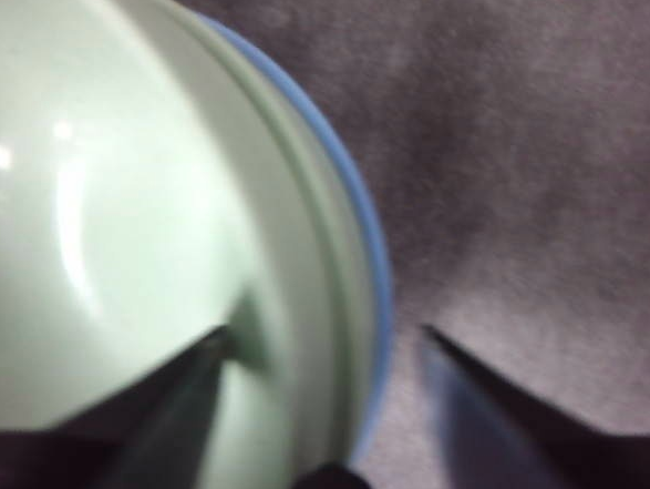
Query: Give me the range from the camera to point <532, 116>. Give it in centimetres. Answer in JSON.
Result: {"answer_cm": 13.9}
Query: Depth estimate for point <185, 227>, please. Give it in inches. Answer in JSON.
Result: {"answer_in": 5.4}
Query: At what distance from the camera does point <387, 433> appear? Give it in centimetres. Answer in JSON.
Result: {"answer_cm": 16.8}
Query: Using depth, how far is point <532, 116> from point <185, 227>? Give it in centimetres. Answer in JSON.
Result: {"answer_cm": 10.1}
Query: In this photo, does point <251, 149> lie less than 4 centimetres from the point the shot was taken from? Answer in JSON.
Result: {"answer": false}
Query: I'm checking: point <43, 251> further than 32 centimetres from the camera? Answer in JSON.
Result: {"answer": false}
